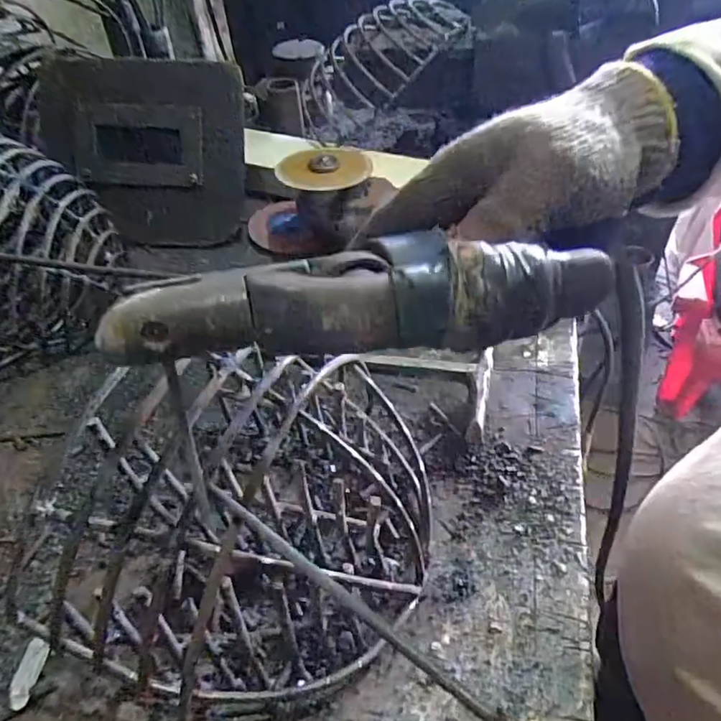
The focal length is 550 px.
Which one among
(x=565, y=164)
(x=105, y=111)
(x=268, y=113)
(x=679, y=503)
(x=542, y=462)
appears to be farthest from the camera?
(x=268, y=113)

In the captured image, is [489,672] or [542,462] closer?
[489,672]

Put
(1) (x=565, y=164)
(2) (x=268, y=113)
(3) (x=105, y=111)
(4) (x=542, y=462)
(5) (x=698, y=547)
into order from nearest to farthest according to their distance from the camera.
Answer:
(1) (x=565, y=164)
(5) (x=698, y=547)
(4) (x=542, y=462)
(3) (x=105, y=111)
(2) (x=268, y=113)

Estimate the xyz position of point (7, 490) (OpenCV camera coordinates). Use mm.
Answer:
(-256, 94, 403)

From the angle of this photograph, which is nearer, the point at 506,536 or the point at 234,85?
the point at 506,536

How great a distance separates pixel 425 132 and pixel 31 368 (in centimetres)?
53.2

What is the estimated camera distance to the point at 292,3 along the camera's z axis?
4.079 ft

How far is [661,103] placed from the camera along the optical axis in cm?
24.5

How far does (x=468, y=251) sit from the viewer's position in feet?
0.589

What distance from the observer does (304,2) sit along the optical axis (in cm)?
123.9

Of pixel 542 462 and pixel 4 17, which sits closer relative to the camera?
pixel 542 462

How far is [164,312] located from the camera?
0.183 metres

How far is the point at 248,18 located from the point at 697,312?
134.7 centimetres

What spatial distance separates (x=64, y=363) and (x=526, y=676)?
0.430m

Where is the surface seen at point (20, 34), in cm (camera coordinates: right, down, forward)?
(-42.6, -40.9, 69.5)

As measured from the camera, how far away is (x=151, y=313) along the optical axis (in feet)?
0.595

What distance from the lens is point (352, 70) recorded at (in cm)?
62.9

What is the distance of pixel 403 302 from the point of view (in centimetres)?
17.5

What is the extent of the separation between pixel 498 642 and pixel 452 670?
3.1cm

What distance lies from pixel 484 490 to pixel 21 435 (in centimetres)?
35.6

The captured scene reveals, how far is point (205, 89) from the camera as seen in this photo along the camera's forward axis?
0.580 m

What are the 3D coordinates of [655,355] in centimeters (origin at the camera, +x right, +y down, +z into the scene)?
(91.7, -1.5, 172.7)

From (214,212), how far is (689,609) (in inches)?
21.23
